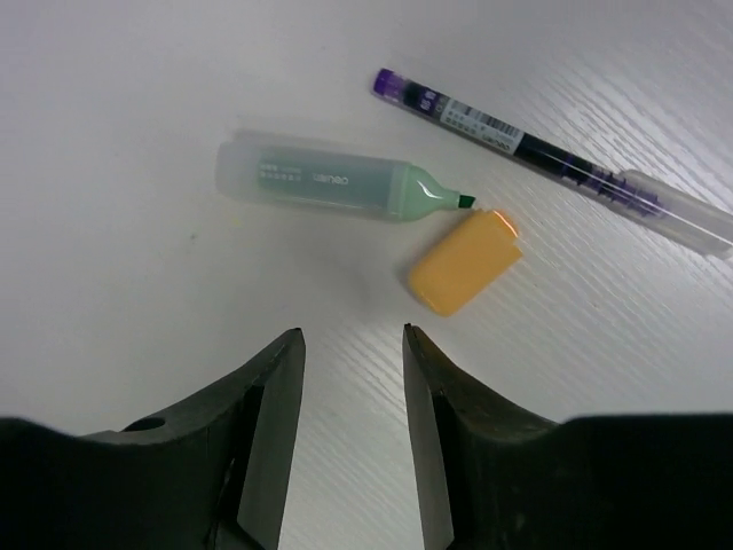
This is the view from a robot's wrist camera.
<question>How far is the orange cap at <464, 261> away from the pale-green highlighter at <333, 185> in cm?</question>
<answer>Approximately 5.6 cm.</answer>
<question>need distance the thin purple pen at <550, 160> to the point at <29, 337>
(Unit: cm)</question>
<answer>Approximately 26.0 cm.</answer>
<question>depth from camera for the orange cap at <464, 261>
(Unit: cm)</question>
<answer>Close to 16.6 cm.</answer>
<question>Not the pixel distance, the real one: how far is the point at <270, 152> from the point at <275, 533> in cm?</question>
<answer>Looks like 13.0 cm.</answer>
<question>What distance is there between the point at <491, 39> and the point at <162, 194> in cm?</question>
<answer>15.0 cm</answer>
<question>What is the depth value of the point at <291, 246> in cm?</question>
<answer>It's about 19.2 cm away.</answer>
